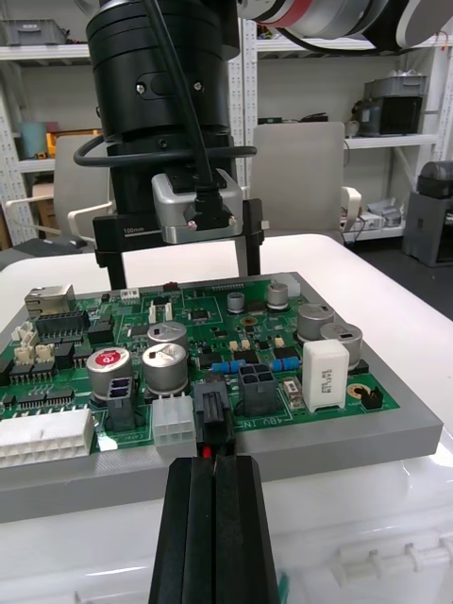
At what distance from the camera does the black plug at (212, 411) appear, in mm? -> about 124 mm
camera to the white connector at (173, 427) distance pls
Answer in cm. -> about 12 cm
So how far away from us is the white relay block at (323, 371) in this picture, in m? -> about 0.13 m
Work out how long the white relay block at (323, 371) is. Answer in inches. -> about 1 in
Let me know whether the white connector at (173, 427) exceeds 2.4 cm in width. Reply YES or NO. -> NO
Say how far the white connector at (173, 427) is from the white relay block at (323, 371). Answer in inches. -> about 2 in
